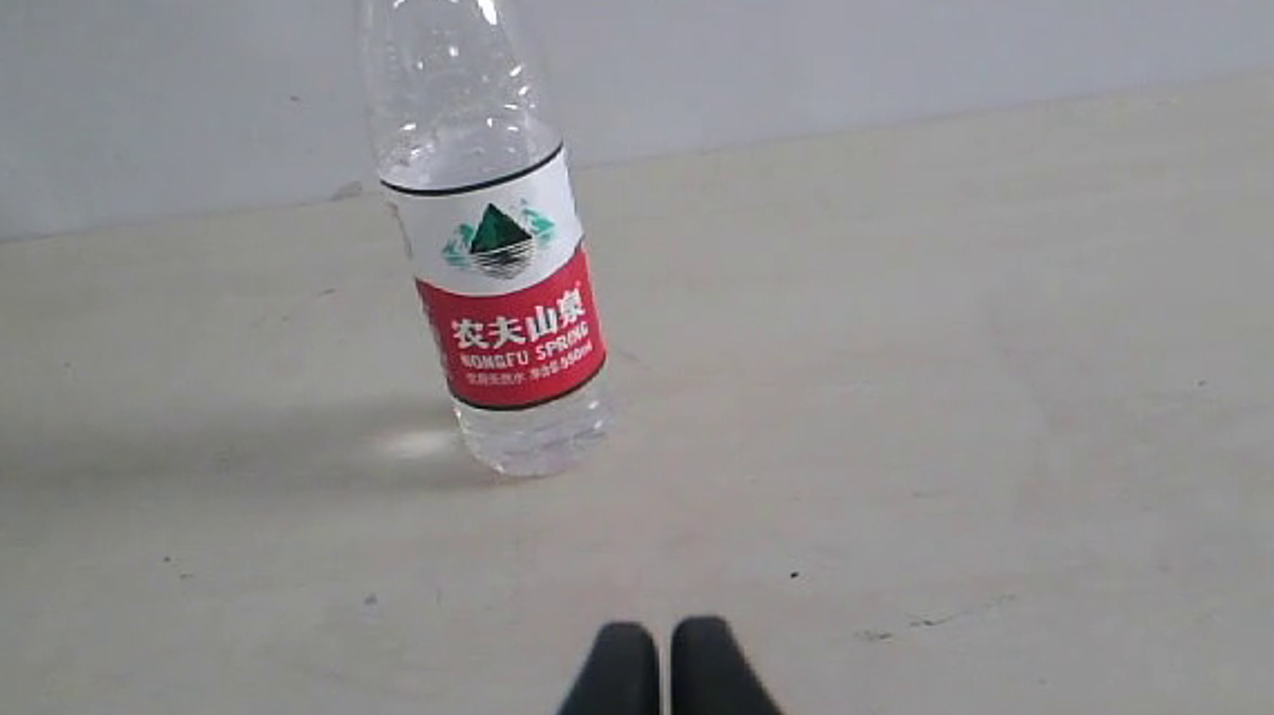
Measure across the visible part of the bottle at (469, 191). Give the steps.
Physical span: about 6.1 cm
Opposite edges: (392, 208), (567, 170)
Span in pixels = sqrt((567 - 392)^2 + (208 - 170)^2) = 179 px
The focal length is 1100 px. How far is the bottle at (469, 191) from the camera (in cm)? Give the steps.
Depth = focal length * physical span / span in pixels = 1100 * 6.1 / 179 = 37.5 cm
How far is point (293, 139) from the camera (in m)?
0.685
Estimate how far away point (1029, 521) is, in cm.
38.7
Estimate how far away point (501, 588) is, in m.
0.389
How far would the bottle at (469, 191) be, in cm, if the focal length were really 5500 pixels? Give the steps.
Depth = focal length * physical span / span in pixels = 5500 * 6.1 / 179 = 187.4 cm
